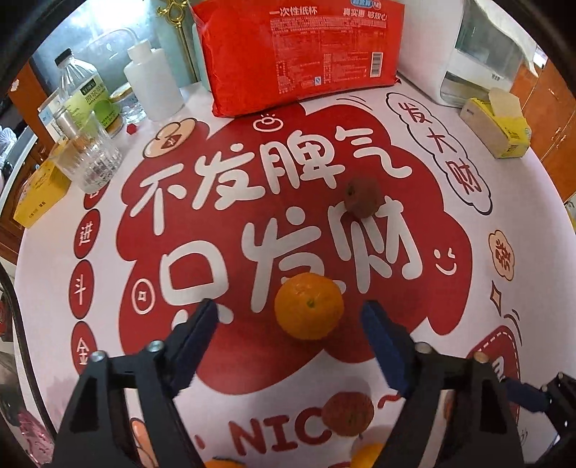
- camera-to-point at 271,320 distance: 6 inches
- relative depth the point at 443,141 wrt the point at 392,233: 2 inches
- further back: the point at 406,284 or the red package at pixel 306,54: the red package at pixel 306,54
- distance to the point at 126,106 minus distance to the point at 279,204: 2 inches
